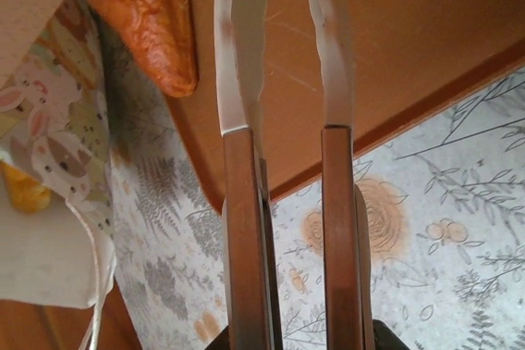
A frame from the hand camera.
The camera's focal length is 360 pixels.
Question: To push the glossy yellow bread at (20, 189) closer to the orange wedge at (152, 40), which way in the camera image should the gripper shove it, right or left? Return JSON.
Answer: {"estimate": "right"}

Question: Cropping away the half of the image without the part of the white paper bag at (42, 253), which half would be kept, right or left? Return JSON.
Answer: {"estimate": "left"}

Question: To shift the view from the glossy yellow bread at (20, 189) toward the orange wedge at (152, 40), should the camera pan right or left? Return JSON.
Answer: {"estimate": "right"}

